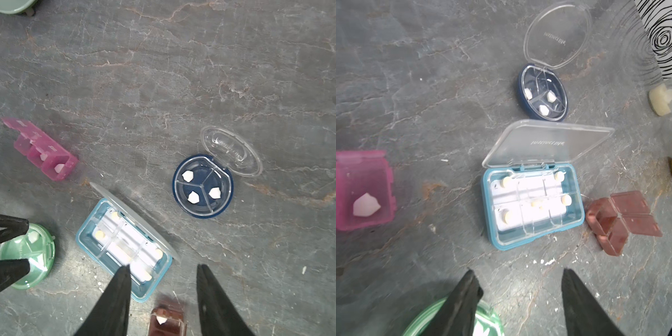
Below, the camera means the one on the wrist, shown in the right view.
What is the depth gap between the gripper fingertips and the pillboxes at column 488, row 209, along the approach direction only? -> 62mm
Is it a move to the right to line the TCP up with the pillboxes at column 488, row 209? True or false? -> false
